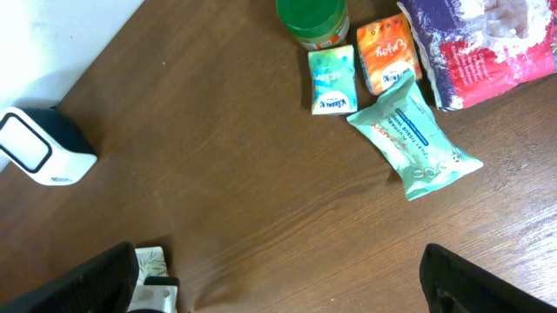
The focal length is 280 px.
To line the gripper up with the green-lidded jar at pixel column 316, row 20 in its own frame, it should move 4 cm right and 8 cm up.
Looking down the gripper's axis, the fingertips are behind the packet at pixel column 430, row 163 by 19 cm.
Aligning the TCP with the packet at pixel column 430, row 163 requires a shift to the right.
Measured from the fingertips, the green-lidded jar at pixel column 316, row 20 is 24 cm away.
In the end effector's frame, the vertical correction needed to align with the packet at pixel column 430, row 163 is 6 cm down.
